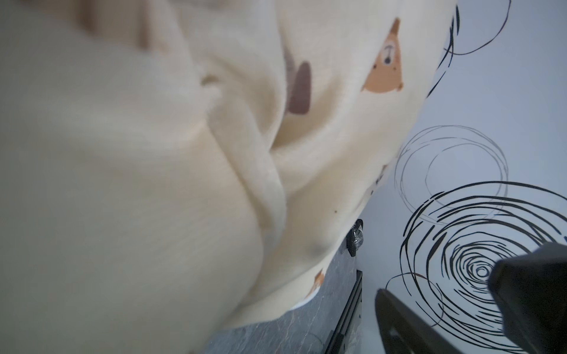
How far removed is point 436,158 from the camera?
1.420 ft

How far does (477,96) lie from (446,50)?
111 mm

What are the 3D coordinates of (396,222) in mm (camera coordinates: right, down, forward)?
(273, 102, 472)

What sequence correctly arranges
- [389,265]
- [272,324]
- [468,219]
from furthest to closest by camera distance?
1. [389,265]
2. [468,219]
3. [272,324]

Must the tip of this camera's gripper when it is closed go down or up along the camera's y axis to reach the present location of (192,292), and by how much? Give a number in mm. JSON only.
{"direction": "up", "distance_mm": 18}

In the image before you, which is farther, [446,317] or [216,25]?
[446,317]

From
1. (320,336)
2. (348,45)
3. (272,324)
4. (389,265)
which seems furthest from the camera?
(389,265)

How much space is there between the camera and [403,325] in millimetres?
73

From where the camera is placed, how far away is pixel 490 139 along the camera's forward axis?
38.9 cm

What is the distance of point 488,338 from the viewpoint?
0.411m

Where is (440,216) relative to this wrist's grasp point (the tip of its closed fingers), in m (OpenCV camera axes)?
(0.349, 0.031, 0.340)

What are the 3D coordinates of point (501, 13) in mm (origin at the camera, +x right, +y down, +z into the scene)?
(420, -292, 376)

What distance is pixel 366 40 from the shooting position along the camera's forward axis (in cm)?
7.9

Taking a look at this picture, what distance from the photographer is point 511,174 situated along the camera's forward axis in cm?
37.8

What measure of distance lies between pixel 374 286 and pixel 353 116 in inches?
21.00

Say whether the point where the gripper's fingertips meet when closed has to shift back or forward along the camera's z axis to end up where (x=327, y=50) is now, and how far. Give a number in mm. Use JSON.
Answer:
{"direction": "back", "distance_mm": 24}

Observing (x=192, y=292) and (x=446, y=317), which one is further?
(x=446, y=317)

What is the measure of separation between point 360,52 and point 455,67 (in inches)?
19.57

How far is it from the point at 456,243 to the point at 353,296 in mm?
249

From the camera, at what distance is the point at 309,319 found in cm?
22.7

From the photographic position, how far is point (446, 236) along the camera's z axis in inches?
17.06

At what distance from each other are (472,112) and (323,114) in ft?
1.641

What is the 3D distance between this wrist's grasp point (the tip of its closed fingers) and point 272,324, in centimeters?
8.8

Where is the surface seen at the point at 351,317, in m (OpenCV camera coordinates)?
(0.135, 0.255, 0.382)

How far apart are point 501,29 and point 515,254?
1.339 feet

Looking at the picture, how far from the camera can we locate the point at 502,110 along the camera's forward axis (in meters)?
0.380

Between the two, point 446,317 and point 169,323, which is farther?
point 446,317
